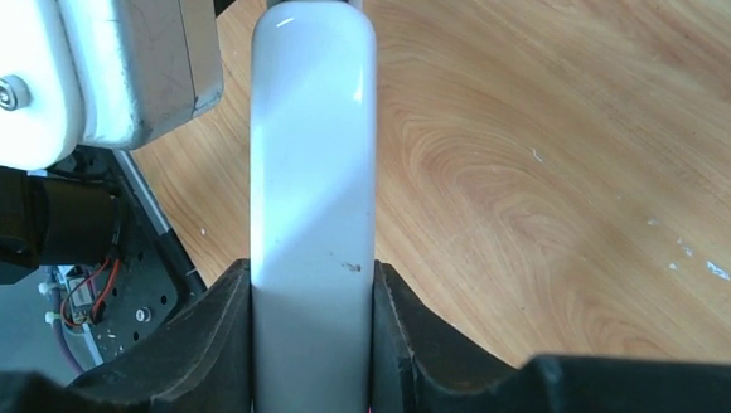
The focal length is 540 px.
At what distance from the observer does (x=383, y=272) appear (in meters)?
0.133

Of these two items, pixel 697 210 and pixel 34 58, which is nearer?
pixel 34 58

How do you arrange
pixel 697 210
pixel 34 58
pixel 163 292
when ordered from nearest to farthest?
pixel 34 58 → pixel 697 210 → pixel 163 292

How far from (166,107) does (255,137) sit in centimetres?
3.5

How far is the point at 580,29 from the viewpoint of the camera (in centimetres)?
24.1

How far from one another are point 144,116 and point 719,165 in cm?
21.1

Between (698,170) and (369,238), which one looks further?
(698,170)

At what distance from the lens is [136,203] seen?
384mm

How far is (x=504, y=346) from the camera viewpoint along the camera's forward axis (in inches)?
9.74

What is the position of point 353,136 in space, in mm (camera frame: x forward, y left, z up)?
(117, 3, 15)

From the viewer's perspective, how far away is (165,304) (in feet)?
1.165

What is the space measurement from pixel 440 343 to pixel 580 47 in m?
0.192

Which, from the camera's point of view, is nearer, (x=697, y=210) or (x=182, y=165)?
(x=697, y=210)

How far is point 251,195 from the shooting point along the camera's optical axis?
0.119m

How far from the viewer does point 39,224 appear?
327 mm

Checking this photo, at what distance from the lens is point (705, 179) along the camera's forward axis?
21.5 centimetres

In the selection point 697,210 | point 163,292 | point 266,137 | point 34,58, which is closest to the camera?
point 34,58

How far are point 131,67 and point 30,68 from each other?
0.050 feet

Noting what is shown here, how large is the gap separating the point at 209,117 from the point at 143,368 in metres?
0.304

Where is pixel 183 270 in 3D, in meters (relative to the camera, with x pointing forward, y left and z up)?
(0.357, 0.124, -0.043)

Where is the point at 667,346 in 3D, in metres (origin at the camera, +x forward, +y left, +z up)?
(0.217, -0.114, -0.054)

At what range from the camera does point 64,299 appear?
419 mm

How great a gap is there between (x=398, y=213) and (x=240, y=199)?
112 millimetres
